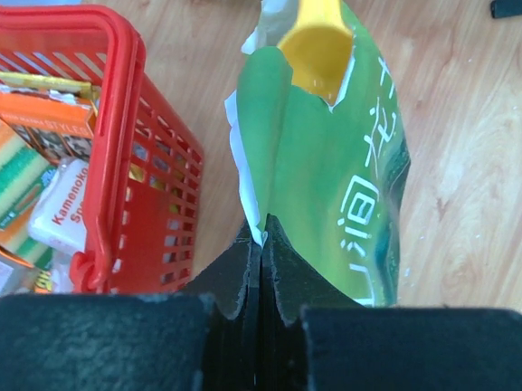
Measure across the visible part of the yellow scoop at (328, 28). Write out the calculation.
Real span ≈ 3.0 cm
Edge pixels: (296, 20), (352, 35)
Apparent span = √((352 − 296)² + (35 − 20)²) = 58 px
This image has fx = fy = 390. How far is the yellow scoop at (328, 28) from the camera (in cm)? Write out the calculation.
Depth = focal length × real span ÷ apparent span = 390 × 3.0 ÷ 58 = 20.2 cm
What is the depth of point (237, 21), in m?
0.466
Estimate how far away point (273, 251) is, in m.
0.105
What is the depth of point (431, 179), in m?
0.407
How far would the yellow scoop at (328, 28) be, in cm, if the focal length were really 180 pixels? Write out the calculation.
Depth = focal length × real span ÷ apparent span = 180 × 3.0 ÷ 58 = 9.3 cm
